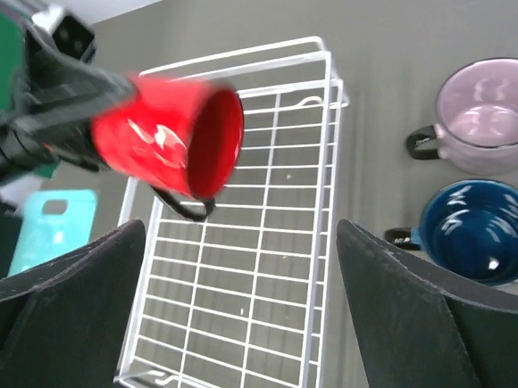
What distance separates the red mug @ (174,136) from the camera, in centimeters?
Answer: That's 22.4 centimeters.
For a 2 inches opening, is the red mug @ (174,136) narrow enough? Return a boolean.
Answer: false
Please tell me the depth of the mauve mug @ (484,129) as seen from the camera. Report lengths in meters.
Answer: Around 0.377 meters.
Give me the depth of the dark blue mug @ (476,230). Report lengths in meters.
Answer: About 0.347 meters from the camera.
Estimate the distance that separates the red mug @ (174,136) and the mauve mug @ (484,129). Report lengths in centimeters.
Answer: roughly 34.1 centimeters
